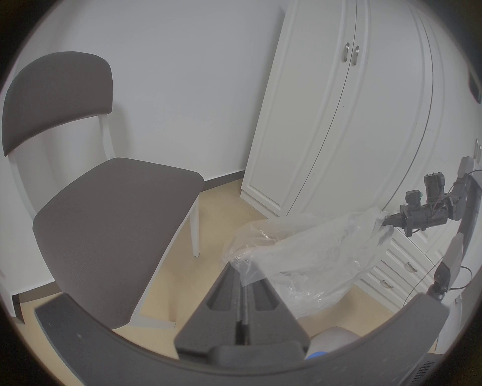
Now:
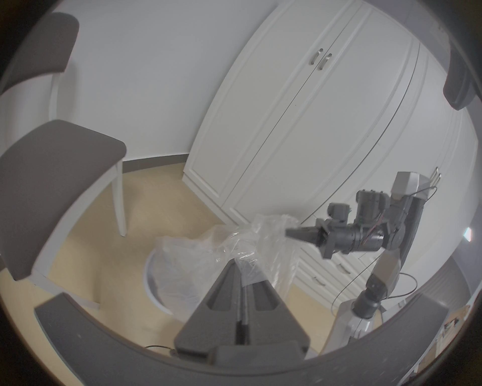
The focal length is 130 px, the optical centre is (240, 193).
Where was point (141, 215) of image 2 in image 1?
[210, 235]
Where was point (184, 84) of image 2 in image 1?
[227, 106]
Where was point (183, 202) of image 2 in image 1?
[246, 218]
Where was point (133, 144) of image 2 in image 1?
[192, 170]
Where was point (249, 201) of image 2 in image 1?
[314, 209]
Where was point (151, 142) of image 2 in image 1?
[208, 166]
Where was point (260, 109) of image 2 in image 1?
[310, 116]
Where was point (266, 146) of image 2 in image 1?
[324, 151]
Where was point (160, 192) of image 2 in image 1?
[223, 211]
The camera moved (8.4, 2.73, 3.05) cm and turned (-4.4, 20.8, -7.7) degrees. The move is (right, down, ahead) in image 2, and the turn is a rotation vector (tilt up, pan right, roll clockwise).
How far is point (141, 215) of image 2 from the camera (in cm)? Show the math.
Same point in image 1: (210, 235)
Lens distortion: too large to triangulate
Depth ≈ 57.3 cm
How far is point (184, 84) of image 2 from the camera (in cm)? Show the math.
Same point in image 1: (227, 106)
Lens distortion: too large to triangulate
Depth ≈ 59.4 cm
